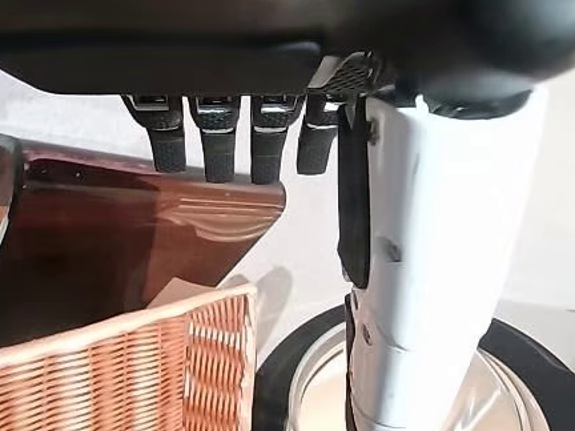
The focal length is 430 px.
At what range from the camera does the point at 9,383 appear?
0.983 feet

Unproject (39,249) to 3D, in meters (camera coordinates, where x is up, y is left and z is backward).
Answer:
(-0.028, 0.203, -0.333)

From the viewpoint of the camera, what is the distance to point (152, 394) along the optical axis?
0.407 meters

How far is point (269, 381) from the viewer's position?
2.050 ft

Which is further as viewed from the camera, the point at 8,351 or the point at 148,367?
the point at 148,367

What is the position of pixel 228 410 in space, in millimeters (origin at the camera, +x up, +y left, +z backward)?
(-197, 61, -430)

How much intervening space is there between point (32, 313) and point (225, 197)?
0.708 ft

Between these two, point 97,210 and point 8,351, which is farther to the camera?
point 97,210

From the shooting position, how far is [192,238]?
0.456 metres

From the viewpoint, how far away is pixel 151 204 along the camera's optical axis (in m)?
0.373

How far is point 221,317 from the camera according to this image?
1.381 feet

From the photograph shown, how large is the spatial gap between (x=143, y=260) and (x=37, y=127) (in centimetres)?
36.5

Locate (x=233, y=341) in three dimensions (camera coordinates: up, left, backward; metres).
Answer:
(-0.125, 0.054, -0.422)

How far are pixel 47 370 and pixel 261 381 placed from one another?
0.372 meters

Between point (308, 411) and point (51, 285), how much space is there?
36.7cm

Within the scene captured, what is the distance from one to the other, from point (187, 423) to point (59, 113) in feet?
1.683

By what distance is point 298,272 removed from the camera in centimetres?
113.6

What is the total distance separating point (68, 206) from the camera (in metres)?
0.316

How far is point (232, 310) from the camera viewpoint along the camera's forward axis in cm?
41.8

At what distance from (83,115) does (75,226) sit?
431 millimetres
